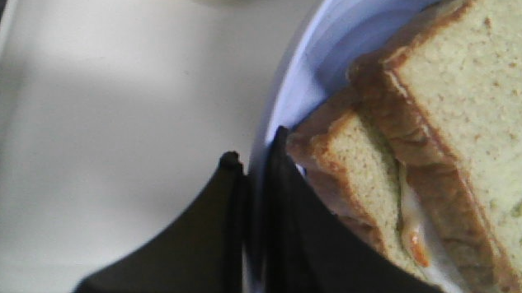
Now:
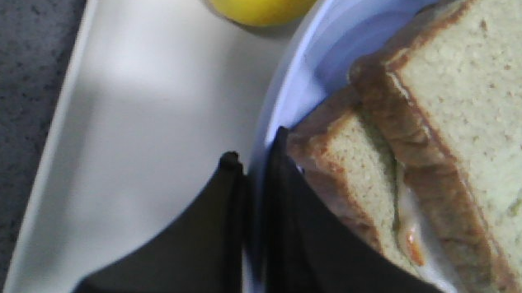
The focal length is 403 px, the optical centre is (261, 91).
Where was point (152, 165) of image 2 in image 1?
[116, 138]
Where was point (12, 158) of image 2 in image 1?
out of view
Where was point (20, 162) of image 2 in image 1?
out of view
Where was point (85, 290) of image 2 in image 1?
on the gripper
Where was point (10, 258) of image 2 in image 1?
out of view
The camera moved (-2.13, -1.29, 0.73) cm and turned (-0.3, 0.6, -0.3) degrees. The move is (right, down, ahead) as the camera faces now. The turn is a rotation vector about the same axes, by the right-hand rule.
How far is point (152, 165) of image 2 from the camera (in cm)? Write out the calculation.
Same point in image 1: (116, 138)
Lens distortion: small
With the camera's turn undone = (116, 138) rotated by (0.3, -0.6, 0.3) degrees = (111, 135)
Parallax in x = 111 - 152 = -41 px
Pixels from centre = 111 - 261 = -150 px
Depth = (focal length * move right - pixels from centre * move ahead) / parallax = (403 * (-2.13) - (-150) * 0.73) / (-41) = (-858.39 - (-109.5)) / (-41) = -748.89 / (-41) = 18.3 cm
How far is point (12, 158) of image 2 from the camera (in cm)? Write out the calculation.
Same point in image 1: out of view, so can't triangulate
Estimated depth: about 14.5 cm
